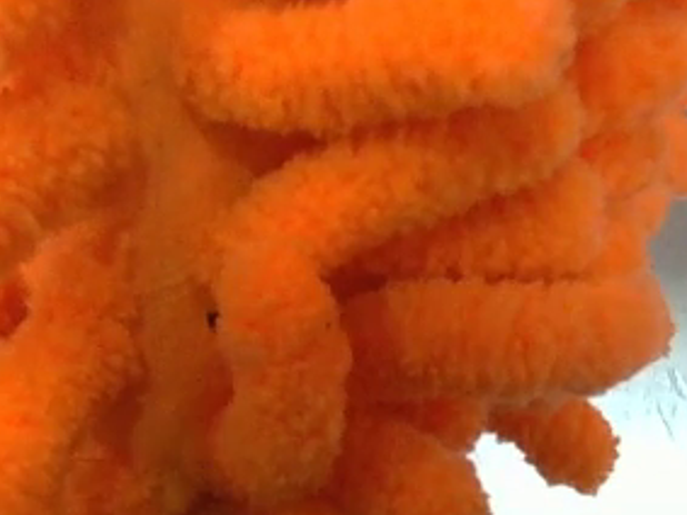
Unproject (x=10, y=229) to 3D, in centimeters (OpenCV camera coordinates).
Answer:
(-2.3, -0.2, 6.5)

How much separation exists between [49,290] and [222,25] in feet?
0.075

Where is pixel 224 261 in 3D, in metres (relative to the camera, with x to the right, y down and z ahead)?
(-0.009, 0.000, 0.071)

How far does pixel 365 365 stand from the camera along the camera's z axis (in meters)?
0.075

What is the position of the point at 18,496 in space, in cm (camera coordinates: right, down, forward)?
(-2.2, 1.6, 6.3)

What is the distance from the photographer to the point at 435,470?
7.4 cm

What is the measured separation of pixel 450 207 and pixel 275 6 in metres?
0.019

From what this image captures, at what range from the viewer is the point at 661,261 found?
19.7 cm

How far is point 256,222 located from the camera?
7.1 centimetres

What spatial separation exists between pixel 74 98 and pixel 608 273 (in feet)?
0.142

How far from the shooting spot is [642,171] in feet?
0.274

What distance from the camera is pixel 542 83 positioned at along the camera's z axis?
6.5 centimetres

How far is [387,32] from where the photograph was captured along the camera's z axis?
6.6cm

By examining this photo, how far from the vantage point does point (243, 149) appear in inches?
2.87

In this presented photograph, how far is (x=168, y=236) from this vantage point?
0.072 metres
